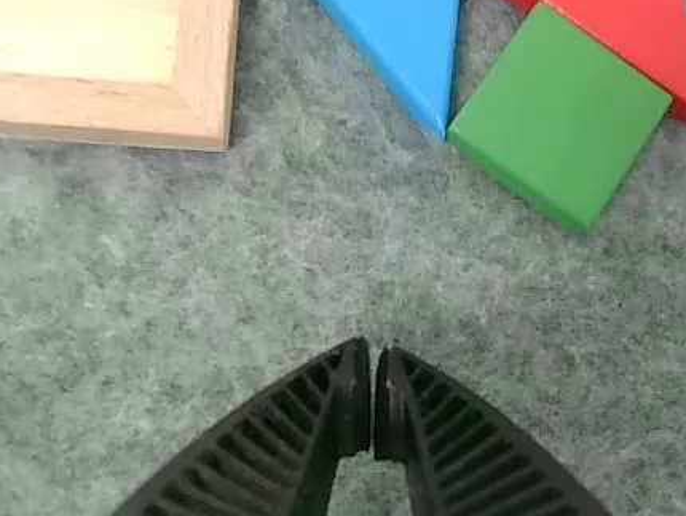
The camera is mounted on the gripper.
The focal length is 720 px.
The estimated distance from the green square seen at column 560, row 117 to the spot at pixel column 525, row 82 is 10 mm.
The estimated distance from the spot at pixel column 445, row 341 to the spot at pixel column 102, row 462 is 67 mm.
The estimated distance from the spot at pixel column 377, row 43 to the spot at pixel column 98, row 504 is 101 mm.
